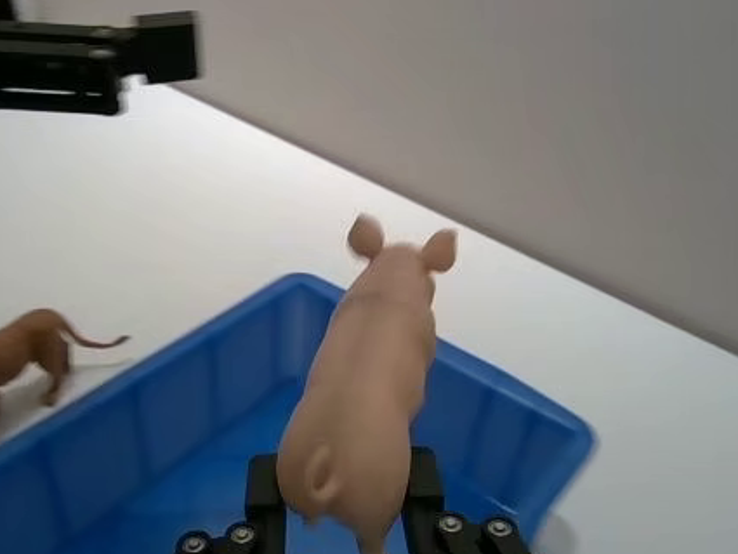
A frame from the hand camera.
**How far is pixel (x=84, y=139) from me, looking through this camera? [centimetres]**
63.4

**How far does pixel (x=494, y=141) sit from pixel (x=250, y=110)? [centimetres]**
27.4

**Distance of pixel (x=494, y=141) from the lens? [centimetres]**
55.0

**how far apart pixel (x=84, y=139) and pixel (x=164, y=334)
[centimetres]**
29.3

**Work out how far pixel (x=138, y=139) is from pixel (x=171, y=294). [centimetres]**
24.2

**depth from camera for pixel (x=138, y=139)
[centimetres]**
64.6

